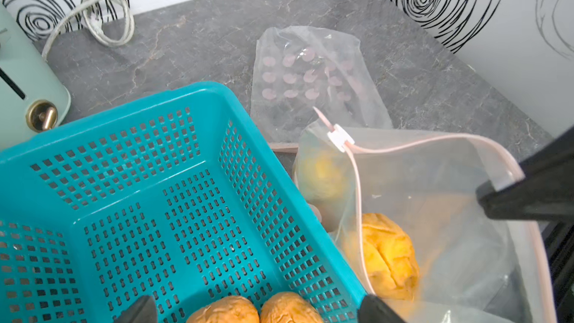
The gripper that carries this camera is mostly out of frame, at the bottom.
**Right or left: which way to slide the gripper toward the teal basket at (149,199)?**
left

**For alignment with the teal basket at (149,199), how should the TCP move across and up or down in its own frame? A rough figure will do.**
left 6 in, down 3 in

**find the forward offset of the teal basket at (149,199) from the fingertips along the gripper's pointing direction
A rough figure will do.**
about 9 in

